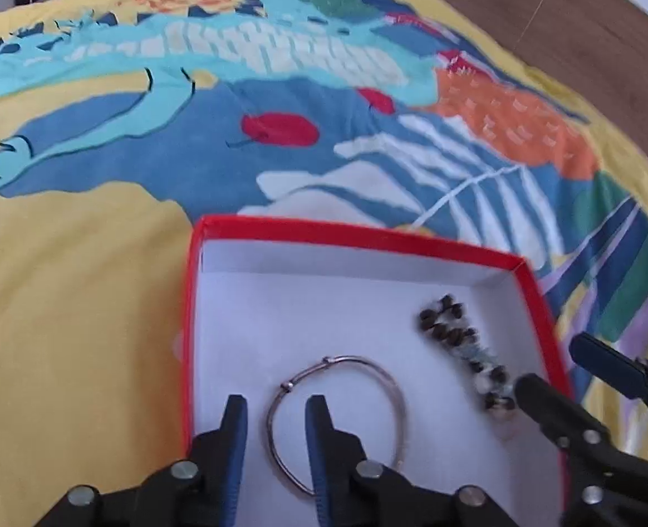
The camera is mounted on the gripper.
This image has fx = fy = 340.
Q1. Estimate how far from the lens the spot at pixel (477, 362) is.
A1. Approximately 18.0 centimetres.

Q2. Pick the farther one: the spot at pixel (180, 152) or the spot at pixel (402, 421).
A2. The spot at pixel (180, 152).

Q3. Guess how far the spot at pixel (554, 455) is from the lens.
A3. Approximately 15.1 centimetres.

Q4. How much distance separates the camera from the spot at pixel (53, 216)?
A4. Approximately 15.0 centimetres.

